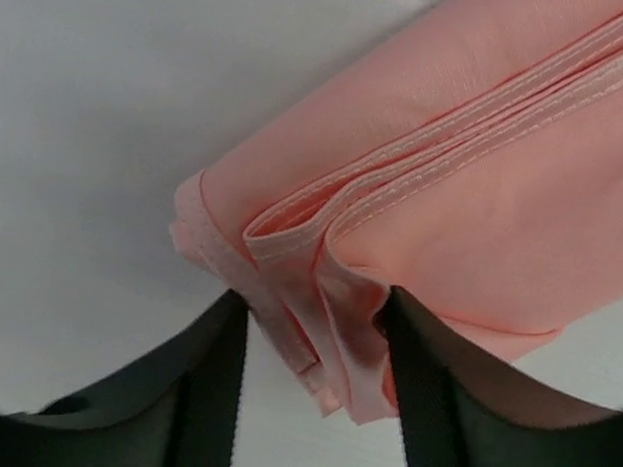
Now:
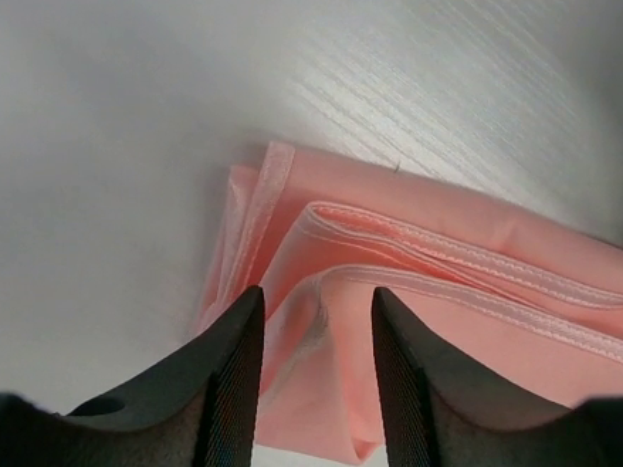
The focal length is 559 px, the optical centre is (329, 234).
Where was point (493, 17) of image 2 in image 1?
out of view
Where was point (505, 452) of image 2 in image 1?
on the gripper
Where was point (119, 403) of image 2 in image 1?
on the gripper
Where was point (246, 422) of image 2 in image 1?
on the gripper
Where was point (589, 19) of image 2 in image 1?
out of view
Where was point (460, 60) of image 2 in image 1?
out of view
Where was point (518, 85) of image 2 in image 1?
out of view
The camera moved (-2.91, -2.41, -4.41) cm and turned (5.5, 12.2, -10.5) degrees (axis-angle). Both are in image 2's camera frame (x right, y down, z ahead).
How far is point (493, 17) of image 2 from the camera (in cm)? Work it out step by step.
Match in image 1: out of view, so can't triangulate
Depth by eye ≈ 17.5 cm
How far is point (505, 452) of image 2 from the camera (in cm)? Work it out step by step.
Match in image 1: it moves with the camera, so can't triangulate
Depth by eye ≈ 4.6 cm
